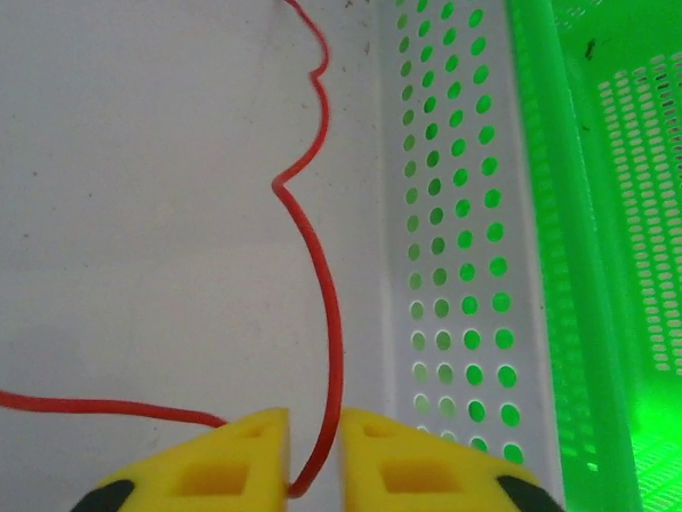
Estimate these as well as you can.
> Operator question: how far should I jog the arm left/right and up/down to center on the green basket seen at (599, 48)?
right by 9.4 inches, up by 2.8 inches
> How far to go forward till I'm level with the green basket?
about 13.2 inches
